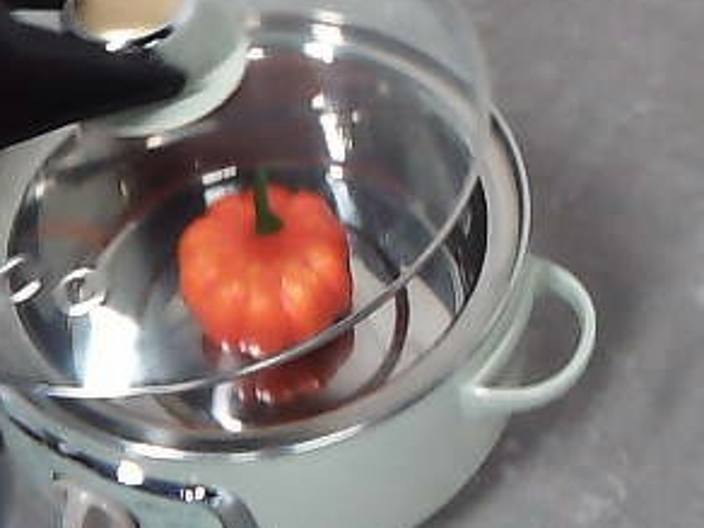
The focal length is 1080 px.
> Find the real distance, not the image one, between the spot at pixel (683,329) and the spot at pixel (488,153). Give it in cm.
Around 17.1 centimetres.
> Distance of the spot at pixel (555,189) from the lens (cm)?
Around 62.7 centimetres.
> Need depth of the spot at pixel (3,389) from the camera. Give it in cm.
Around 42.3 centimetres.
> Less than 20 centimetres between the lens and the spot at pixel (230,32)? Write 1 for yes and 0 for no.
0
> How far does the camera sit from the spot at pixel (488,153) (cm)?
Around 47.4 centimetres.
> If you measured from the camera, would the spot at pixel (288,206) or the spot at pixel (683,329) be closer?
The spot at pixel (288,206).
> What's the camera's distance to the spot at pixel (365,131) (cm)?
Around 53.2 centimetres.
